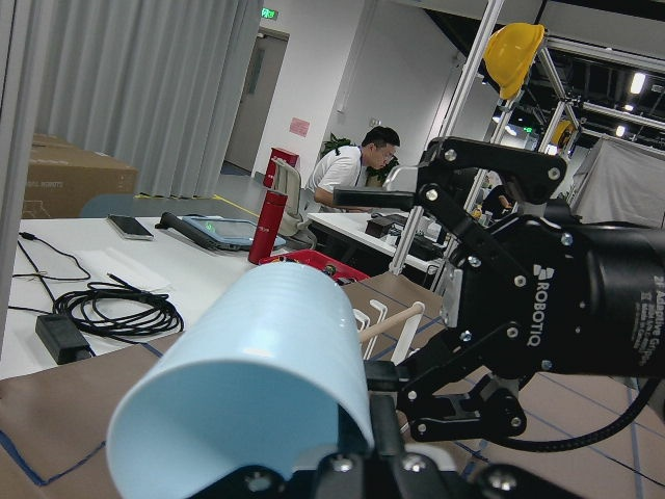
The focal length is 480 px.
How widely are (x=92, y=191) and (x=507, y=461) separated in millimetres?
2919

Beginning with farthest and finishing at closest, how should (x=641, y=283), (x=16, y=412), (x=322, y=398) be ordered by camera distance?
(x=16, y=412), (x=641, y=283), (x=322, y=398)

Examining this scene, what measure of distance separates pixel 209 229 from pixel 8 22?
44.08 inches

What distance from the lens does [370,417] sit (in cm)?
14.3

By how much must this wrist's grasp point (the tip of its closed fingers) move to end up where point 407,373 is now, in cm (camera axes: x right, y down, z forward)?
(2.5, 0.6, 9.0)

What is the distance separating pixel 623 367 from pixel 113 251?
3.886 ft

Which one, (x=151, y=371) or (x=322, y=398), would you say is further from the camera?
(x=322, y=398)

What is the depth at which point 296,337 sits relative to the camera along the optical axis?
12.1 cm

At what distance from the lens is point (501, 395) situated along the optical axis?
24.4 cm

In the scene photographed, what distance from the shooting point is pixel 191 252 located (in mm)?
1360

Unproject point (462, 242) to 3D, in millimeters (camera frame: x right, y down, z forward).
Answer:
(59, -4, 224)

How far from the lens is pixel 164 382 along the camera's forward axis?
135mm

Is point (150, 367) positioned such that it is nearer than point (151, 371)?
No

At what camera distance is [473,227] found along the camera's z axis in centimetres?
22.1

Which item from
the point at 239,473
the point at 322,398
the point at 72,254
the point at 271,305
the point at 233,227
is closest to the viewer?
the point at 239,473

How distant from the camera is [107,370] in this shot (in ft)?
2.096

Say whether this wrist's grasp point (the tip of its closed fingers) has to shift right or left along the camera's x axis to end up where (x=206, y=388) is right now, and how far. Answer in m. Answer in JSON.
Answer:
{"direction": "left", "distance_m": 0.053}

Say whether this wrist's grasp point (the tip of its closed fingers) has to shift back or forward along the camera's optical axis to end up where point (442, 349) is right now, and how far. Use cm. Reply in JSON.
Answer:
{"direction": "forward", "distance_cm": 8.5}

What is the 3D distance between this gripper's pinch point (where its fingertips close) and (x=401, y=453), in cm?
4.1

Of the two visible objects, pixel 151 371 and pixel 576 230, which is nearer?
pixel 151 371

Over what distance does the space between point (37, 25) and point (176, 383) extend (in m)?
0.415

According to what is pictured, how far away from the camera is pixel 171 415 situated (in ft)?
0.458

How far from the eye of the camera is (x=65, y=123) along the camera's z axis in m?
3.479

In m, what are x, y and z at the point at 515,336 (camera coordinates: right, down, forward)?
(0.086, 0.040, 0.230)

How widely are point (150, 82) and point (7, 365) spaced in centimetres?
370.6

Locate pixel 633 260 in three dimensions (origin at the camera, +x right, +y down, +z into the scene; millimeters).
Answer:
(133, 4, 215)
